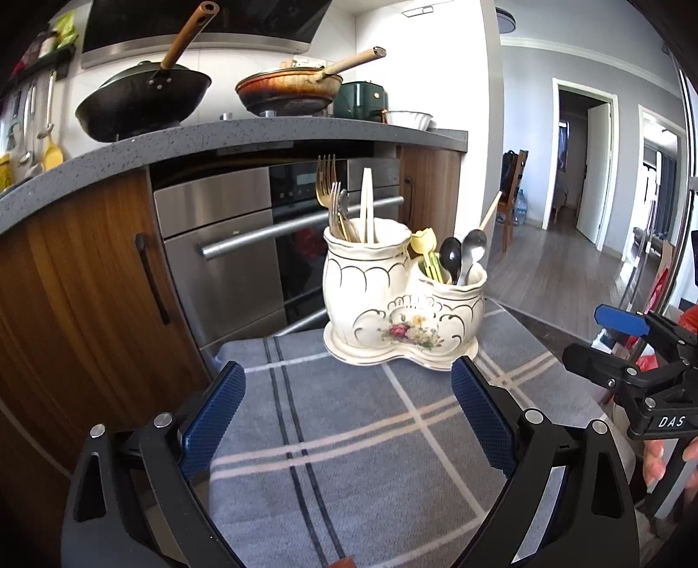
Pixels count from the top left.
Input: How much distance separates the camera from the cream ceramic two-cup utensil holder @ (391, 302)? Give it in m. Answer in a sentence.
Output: Looking through the camera, the cream ceramic two-cup utensil holder @ (391, 302) is about 0.244m away.
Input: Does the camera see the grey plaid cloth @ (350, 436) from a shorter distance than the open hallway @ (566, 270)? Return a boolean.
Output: true
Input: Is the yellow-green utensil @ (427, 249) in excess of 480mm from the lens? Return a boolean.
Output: false
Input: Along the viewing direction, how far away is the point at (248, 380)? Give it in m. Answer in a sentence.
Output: The depth of the point at (248, 380) is 0.278m.
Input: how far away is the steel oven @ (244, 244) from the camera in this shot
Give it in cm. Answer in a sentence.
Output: Looking through the camera, the steel oven @ (244, 244) is about 38.5cm away.
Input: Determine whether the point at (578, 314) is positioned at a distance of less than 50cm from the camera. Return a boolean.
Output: false
